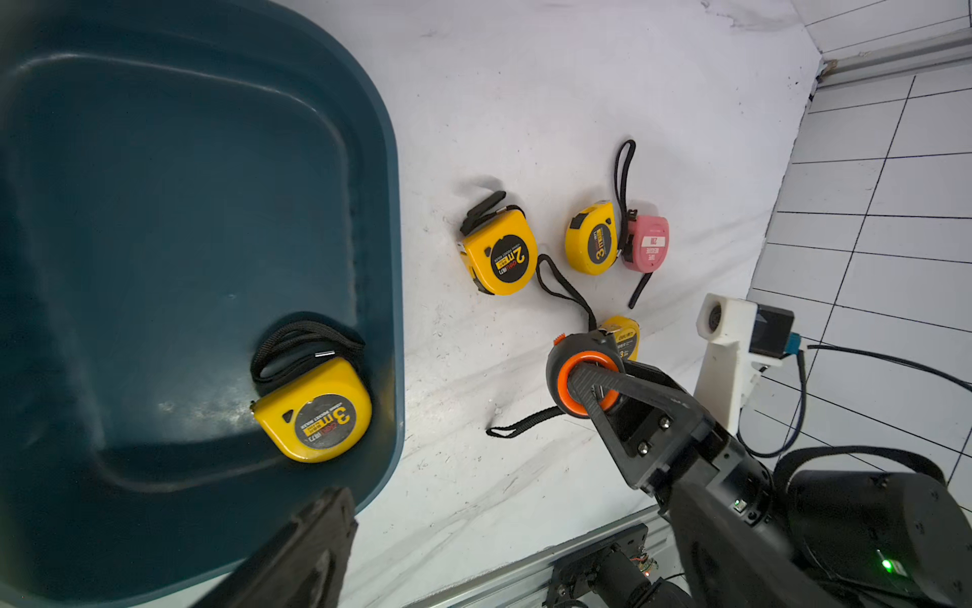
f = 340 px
Relative to the jaws and in their own frame, the box @ (x=157, y=211) is 0.174 m left, 0.049 m up and 0.113 m forward.
Only counting the approach direction, the black tape @ (x=558, y=370) is forward of the fingertip plane by 0.137 m.
The side-to-side move that centers the gripper on the black tape @ (x=558, y=370) is 0.042 m right.
The forward distance from the fingertips along the approach axis to the pink tape @ (x=648, y=245) is 0.293 m.
The TCP must translate sideways to align with the pink tape @ (x=648, y=245), by 0.161 m right.
